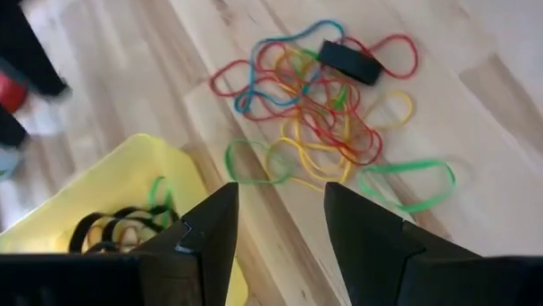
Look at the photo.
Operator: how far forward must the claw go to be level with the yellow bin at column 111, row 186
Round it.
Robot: approximately 20 centimetres
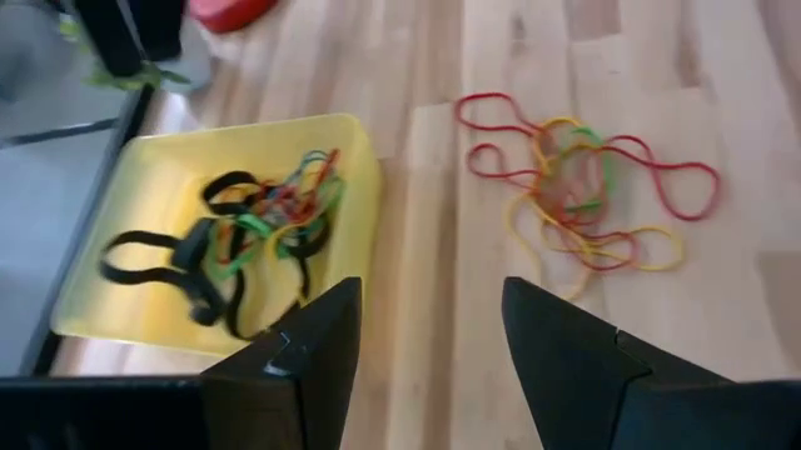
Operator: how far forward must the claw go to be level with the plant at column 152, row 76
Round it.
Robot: approximately 35 centimetres
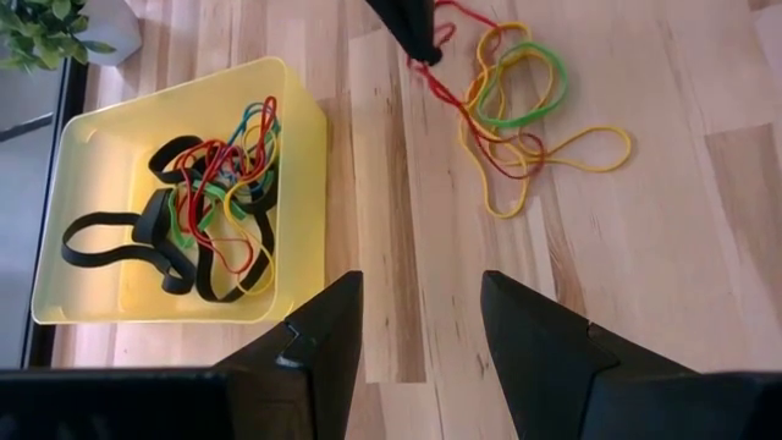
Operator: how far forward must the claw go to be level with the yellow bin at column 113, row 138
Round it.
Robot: approximately 30 centimetres
